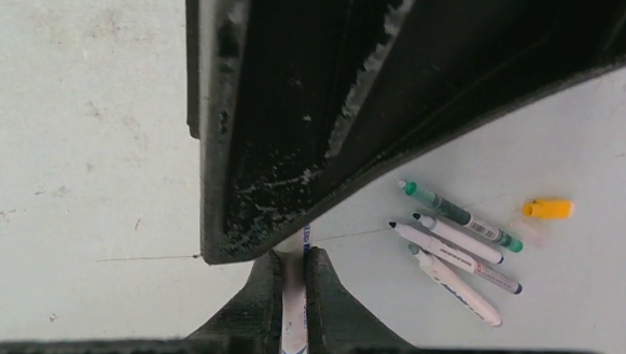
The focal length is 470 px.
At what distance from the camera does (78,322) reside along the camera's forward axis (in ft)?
0.750

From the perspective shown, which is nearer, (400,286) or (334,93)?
(334,93)

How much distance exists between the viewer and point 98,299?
230 mm

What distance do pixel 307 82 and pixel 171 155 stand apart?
169 mm

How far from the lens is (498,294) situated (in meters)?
0.344

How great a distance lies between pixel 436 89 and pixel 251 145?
0.035 meters

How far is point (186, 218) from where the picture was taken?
9.39 inches

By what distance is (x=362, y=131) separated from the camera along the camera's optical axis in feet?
0.283

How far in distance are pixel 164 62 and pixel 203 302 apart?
0.423ft

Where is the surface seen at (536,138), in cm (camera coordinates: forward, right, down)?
(32.0, 15.1, -2.6)

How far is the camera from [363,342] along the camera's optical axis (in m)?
0.075

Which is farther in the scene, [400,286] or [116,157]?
[400,286]

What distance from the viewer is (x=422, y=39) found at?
0.246ft

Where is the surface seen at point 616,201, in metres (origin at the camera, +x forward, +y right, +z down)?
(0.370, 0.239, 0.020)

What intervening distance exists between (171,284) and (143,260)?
0.068 ft

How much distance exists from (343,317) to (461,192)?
0.238 m

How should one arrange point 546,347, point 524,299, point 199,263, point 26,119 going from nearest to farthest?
point 26,119 < point 199,263 < point 524,299 < point 546,347

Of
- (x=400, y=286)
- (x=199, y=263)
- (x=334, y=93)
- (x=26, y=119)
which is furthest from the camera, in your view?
(x=400, y=286)

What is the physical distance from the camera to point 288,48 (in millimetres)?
67

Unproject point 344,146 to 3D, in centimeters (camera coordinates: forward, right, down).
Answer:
(8.8, 0.6, -0.6)

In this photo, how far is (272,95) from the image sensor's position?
73 mm

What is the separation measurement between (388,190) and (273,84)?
21.9 cm

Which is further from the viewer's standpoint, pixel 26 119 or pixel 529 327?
pixel 529 327
